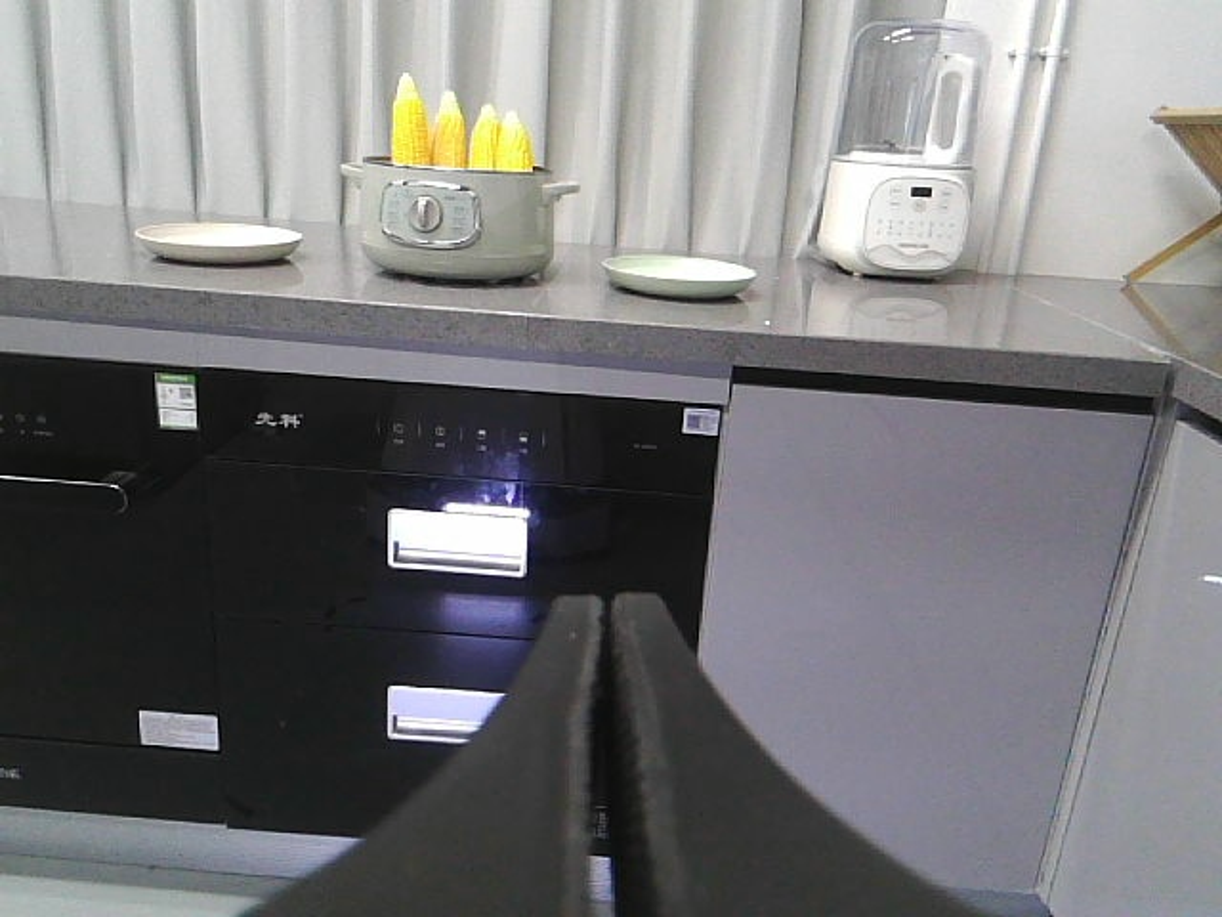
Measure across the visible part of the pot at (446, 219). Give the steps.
True span ≈ 25.3 cm
Endpoints: (362, 214), (552, 227)
Span in pixels = sqrt((552 - 362)^2 + (227 - 214)^2) = 190 px
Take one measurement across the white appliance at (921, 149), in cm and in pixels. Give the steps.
True span ≈ 21.2 cm
Endpoints: (838, 136), (970, 158)
Span in pixels = sqrt((970 - 838)^2 + (158 - 136)^2) = 134 px
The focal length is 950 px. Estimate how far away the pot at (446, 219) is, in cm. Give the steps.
Depth = focal length * true span / span in pixels = 950 * 25.3 / 190 = 126.5 cm
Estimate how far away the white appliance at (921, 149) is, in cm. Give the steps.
Depth = focal length * true span / span in pixels = 950 * 21.2 / 134 = 150.3 cm
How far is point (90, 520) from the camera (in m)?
1.126
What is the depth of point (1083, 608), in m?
1.130
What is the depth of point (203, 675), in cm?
119.7
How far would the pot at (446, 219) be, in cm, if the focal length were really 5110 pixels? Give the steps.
Depth = focal length * true span / span in pixels = 5110 * 25.3 / 190 = 680.4 cm
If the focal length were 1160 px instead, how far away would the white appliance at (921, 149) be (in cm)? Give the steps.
Depth = focal length * true span / span in pixels = 1160 * 21.2 / 134 = 183.5 cm
